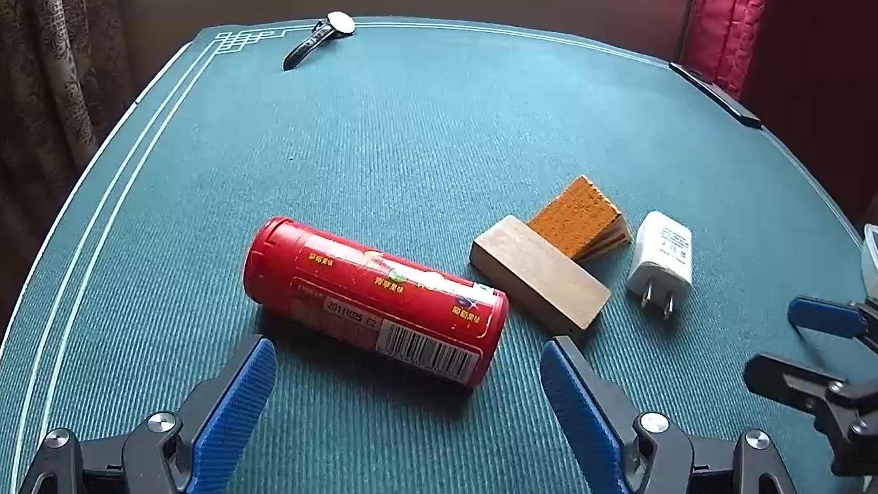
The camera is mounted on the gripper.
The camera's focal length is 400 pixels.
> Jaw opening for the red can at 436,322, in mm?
31 millimeters
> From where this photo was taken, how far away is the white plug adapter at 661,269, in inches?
5.9 inches
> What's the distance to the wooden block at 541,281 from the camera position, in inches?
5.9 inches
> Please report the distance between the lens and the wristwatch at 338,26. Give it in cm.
36.3 centimeters
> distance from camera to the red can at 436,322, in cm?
12.0 centimeters
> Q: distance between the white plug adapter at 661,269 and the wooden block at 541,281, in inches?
2.3 inches
